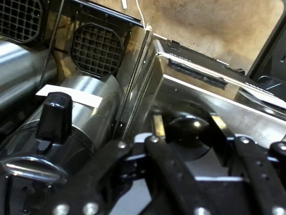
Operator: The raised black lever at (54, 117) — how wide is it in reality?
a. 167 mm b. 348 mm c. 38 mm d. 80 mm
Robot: c
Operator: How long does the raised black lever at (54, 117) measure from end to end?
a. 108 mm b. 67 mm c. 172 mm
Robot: b
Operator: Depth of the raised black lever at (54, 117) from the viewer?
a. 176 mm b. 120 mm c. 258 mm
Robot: c
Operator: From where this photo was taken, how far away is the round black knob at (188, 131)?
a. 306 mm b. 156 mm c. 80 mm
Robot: b
